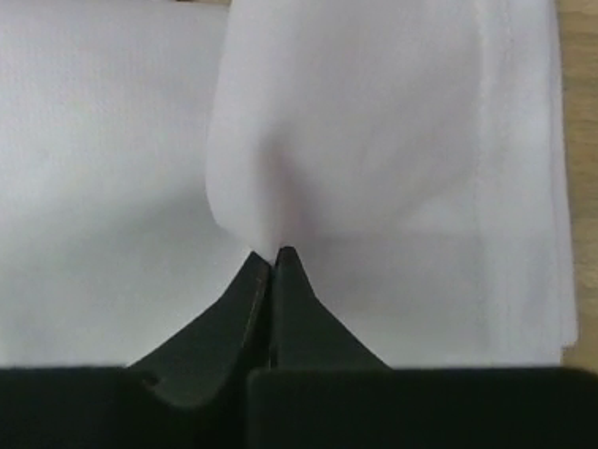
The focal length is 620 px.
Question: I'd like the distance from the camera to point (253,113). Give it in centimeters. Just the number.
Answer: 13.8

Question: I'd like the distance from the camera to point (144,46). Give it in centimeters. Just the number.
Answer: 14.1

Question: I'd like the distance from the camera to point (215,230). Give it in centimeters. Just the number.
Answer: 15.9

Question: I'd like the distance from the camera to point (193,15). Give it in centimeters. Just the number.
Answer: 14.7

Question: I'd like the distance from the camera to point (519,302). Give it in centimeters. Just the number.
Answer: 16.2

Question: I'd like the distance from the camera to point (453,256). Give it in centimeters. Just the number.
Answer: 16.3

